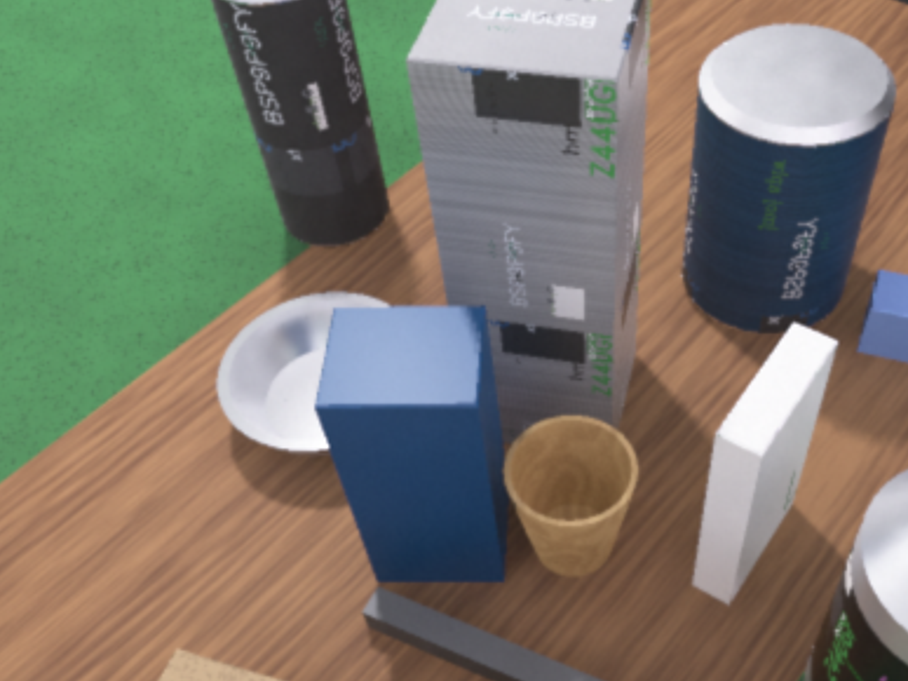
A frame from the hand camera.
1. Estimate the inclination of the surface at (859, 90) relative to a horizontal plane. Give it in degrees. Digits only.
0
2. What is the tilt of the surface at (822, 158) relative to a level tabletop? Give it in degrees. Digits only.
90
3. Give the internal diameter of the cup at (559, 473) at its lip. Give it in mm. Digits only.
42
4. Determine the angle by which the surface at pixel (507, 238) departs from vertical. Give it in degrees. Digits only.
0
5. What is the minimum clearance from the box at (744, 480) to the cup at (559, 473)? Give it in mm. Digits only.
25
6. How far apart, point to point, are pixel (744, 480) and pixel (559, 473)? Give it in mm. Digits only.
91
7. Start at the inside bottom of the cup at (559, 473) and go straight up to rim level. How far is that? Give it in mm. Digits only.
44
